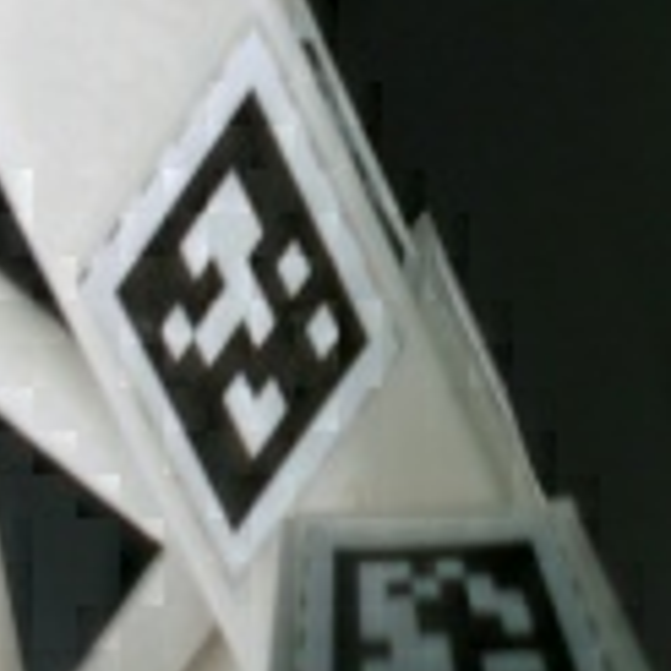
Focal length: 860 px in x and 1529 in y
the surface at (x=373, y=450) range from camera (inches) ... 3.8
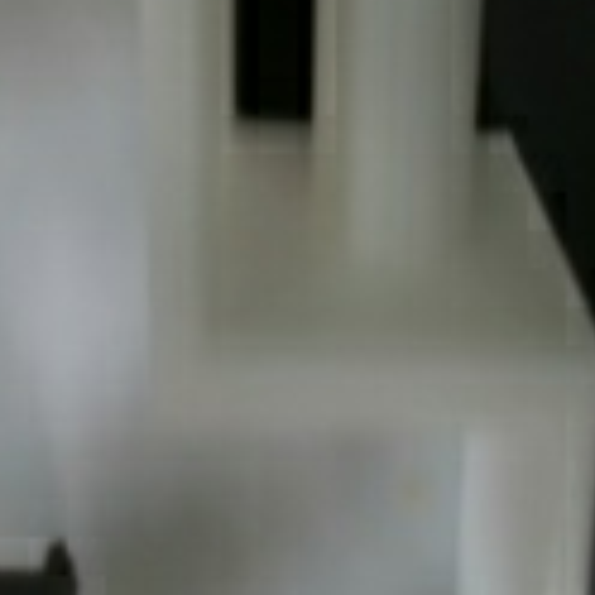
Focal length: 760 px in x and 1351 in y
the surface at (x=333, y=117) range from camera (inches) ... 2.7
